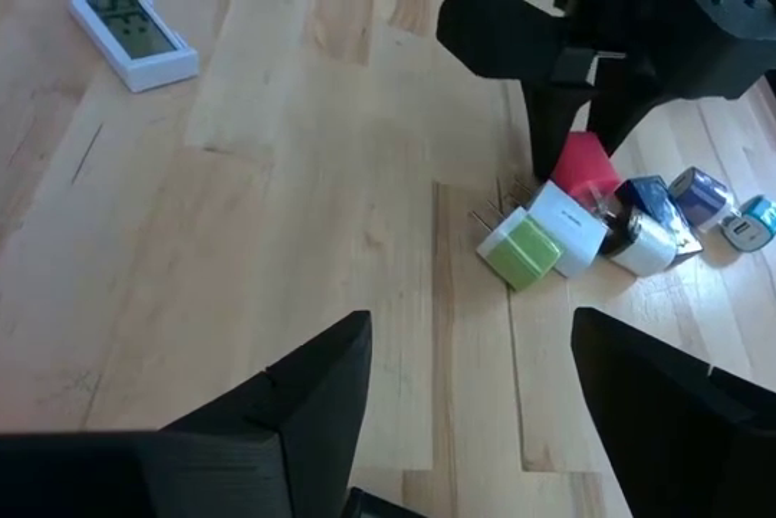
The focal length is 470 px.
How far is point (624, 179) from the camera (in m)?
0.343
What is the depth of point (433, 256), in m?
0.251
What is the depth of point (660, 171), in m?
0.365
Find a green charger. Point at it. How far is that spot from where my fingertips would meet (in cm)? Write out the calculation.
Where the fingertips would meet: pixel (484, 335), depth: about 10.9 cm
Green charger: pixel (519, 251), depth: about 23.9 cm
Forward = object depth - fingertip depth = 23.9 - 10.9 = 13.0 cm
Right of the fingertips: about 3.1 cm
Down from the fingertips: about -2.1 cm
Total distance = sqrt(forward^2 + right^2 + down^2) = sqrt(13.0^2 + 3.1^2 + (-2.1)^2) = 13.5 cm
